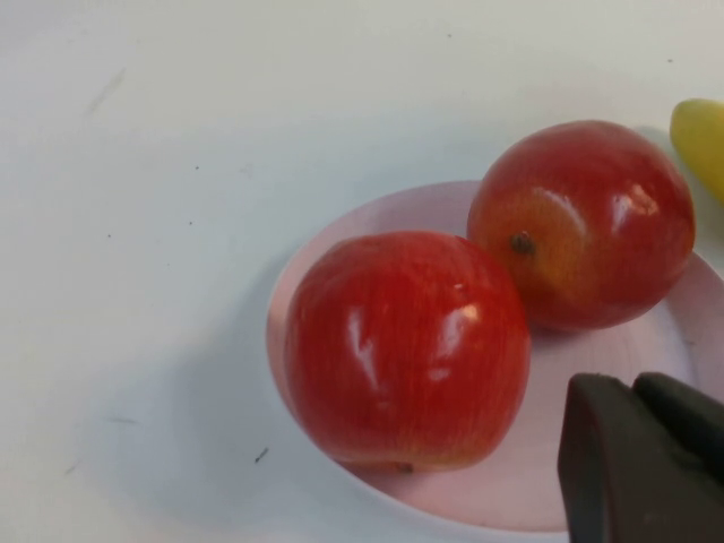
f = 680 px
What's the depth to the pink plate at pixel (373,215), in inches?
13.0 inches
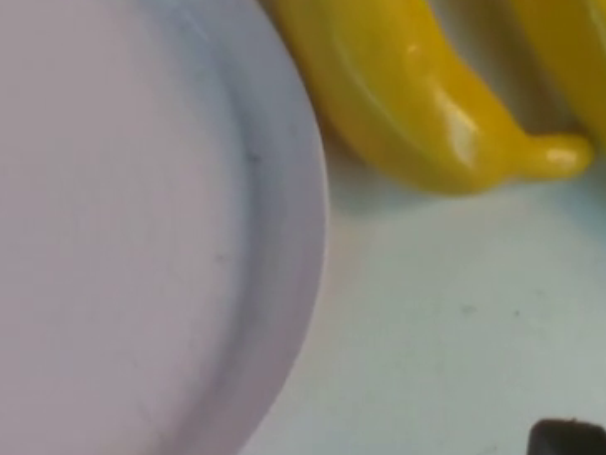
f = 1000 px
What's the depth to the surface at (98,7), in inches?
11.5 inches
